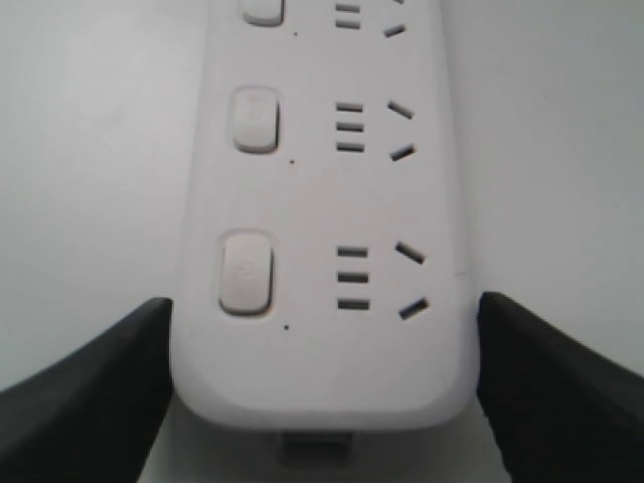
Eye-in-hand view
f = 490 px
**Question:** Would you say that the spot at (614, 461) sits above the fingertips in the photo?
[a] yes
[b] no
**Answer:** [b]

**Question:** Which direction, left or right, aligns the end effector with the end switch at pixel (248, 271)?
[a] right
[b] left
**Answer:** [b]

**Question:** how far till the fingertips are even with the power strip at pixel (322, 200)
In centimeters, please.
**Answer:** 1.2 cm.

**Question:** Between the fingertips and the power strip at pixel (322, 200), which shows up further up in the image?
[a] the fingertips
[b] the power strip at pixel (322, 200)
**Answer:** [b]

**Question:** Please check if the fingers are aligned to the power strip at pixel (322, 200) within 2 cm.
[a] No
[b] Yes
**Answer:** [a]

